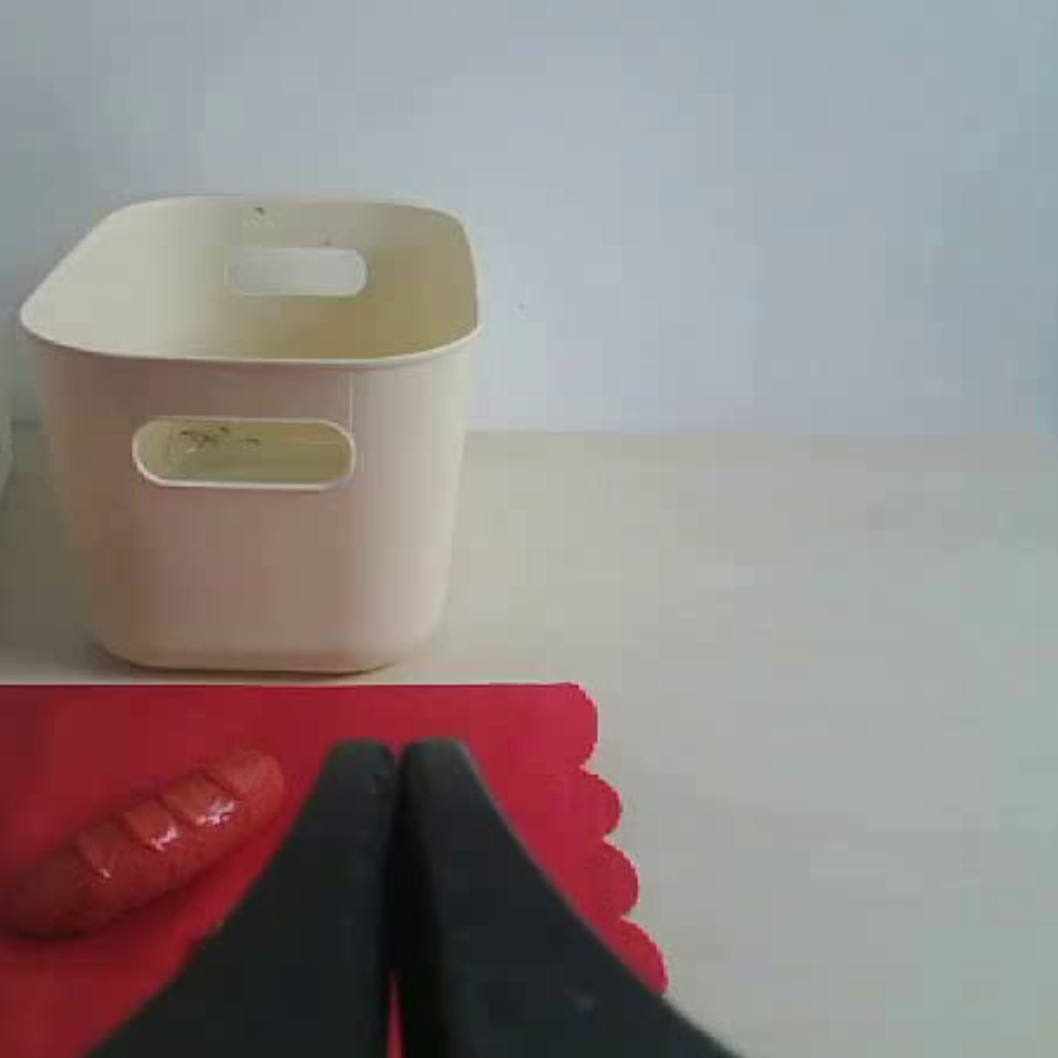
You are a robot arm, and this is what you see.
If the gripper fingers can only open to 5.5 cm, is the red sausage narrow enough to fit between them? Yes.
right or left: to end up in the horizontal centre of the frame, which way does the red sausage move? right
